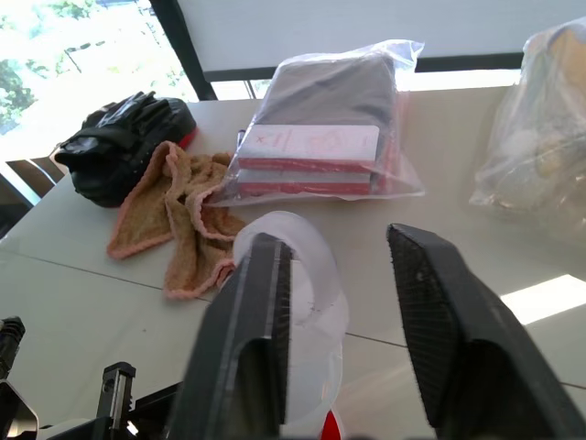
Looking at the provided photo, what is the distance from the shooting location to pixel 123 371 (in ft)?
0.567

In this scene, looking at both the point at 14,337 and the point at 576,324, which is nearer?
the point at 14,337

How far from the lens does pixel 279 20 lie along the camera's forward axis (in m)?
0.797

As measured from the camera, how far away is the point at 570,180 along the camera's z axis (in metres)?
0.306

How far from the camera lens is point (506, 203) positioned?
0.332m

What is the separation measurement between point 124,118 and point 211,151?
0.443 feet

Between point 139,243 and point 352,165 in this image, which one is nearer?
point 352,165

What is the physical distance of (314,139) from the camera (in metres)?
0.416

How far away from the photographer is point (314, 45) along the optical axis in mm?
808

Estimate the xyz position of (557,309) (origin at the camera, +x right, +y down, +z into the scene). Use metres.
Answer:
(0.214, 0.072, 0.283)

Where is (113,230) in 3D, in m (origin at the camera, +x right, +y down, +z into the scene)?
(-0.245, 0.017, 0.498)

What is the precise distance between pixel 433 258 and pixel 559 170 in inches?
12.38

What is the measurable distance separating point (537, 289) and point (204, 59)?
929mm

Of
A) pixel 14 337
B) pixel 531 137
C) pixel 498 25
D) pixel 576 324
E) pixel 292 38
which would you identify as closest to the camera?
pixel 14 337

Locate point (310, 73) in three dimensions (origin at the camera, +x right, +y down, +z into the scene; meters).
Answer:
(0.031, -0.206, 0.513)

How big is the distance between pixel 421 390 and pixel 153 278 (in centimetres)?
39.8

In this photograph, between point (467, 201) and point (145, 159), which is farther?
point (145, 159)

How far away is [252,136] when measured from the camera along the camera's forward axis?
437 mm

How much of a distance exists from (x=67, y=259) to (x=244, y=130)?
1.033ft

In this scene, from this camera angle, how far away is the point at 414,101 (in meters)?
0.517

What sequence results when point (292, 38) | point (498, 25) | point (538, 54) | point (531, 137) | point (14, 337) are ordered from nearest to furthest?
point (14, 337)
point (531, 137)
point (538, 54)
point (498, 25)
point (292, 38)

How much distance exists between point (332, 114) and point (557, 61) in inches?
9.53

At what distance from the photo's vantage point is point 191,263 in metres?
0.405
